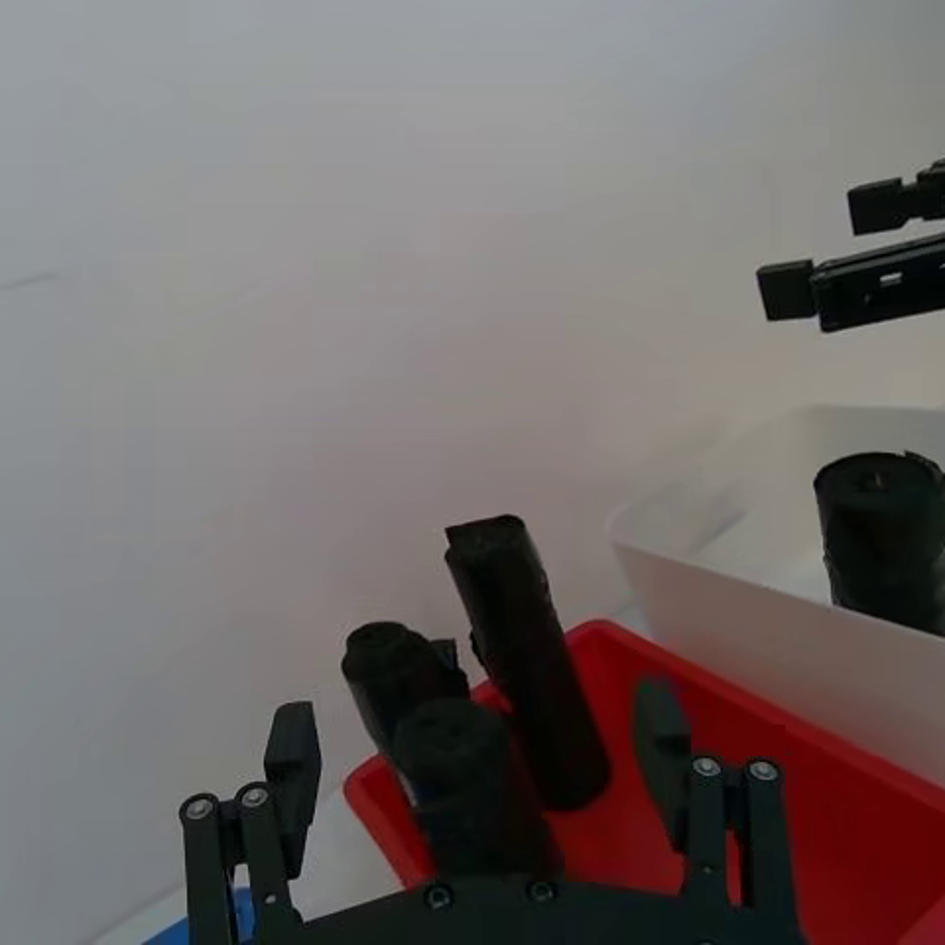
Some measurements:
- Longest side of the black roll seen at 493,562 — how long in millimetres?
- 164 mm
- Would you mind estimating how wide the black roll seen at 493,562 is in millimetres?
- 41 mm
